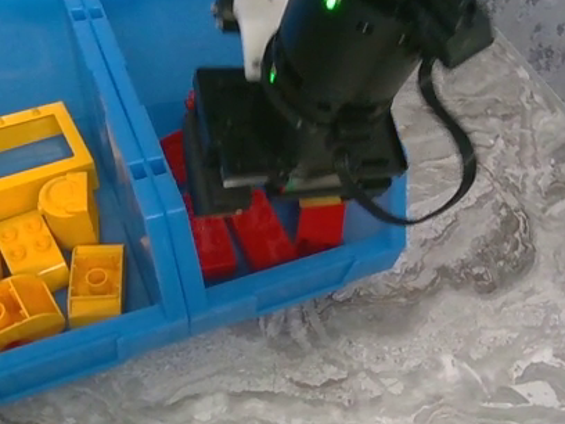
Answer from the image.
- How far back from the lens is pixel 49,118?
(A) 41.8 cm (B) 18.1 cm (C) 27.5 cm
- A
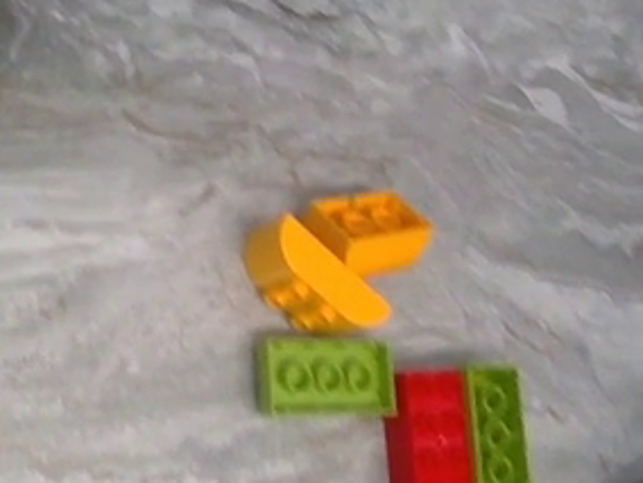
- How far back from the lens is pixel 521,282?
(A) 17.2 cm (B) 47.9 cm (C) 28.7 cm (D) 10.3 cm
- B
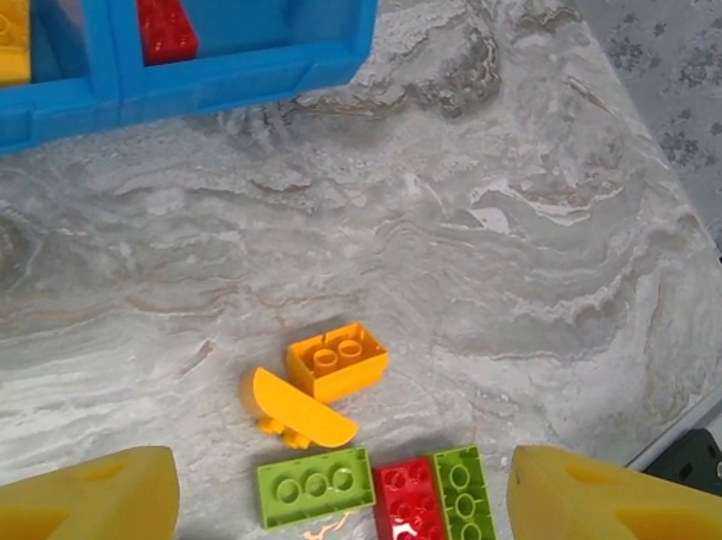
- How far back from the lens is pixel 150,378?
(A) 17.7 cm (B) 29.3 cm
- B
